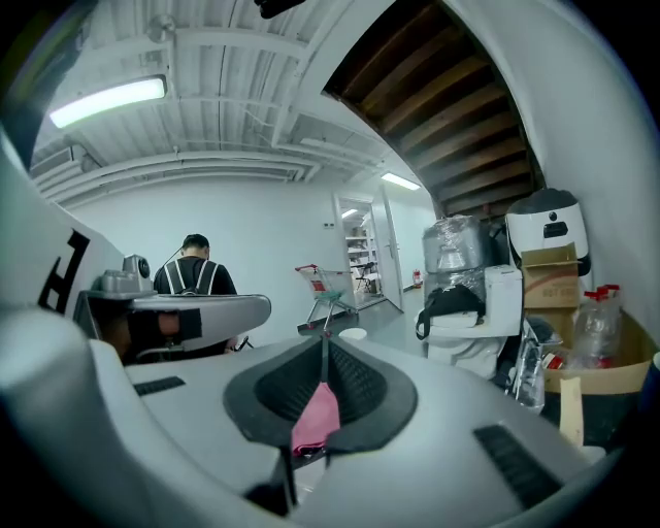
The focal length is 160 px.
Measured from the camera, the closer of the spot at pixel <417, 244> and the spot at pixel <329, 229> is the spot at pixel <329, 229>.
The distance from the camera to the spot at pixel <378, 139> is 1.64 meters.
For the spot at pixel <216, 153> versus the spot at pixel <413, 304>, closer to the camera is the spot at pixel <216, 153>.
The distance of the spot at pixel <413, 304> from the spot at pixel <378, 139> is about 2.51 meters.
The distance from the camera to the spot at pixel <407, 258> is 3.37 meters.
